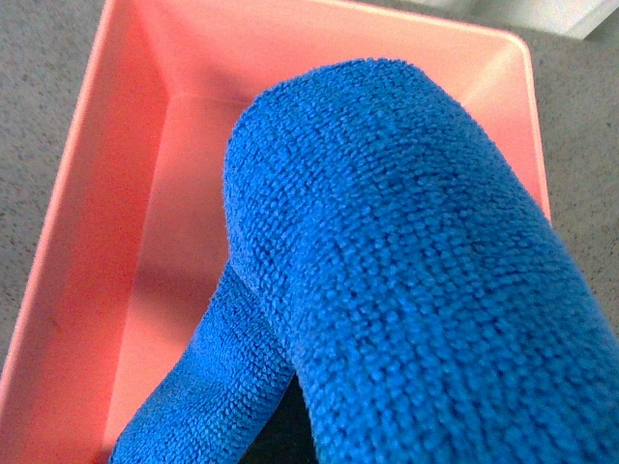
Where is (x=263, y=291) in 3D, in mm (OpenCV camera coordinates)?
(-9, 11, 77)

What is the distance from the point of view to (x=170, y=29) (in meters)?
0.247

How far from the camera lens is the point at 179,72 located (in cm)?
28.4

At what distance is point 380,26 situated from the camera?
240mm

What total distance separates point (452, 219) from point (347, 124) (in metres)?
0.027

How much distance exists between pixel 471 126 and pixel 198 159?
0.818 ft

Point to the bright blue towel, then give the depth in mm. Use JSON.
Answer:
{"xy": [406, 262], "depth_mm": 63}

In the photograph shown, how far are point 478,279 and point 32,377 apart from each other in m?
0.180

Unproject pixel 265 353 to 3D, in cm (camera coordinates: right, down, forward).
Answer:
(-1.0, 2.6, 8.5)

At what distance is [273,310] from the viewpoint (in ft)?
0.247

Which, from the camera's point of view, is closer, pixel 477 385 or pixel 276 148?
pixel 477 385

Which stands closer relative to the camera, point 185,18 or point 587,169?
point 185,18

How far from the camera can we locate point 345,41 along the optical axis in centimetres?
25.1

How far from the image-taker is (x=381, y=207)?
0.068 meters

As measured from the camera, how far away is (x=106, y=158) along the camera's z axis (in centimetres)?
20.8

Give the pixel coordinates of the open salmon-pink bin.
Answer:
[126, 193]

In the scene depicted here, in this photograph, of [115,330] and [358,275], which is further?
[115,330]

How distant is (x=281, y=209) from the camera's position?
76 millimetres

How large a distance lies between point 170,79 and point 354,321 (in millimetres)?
286
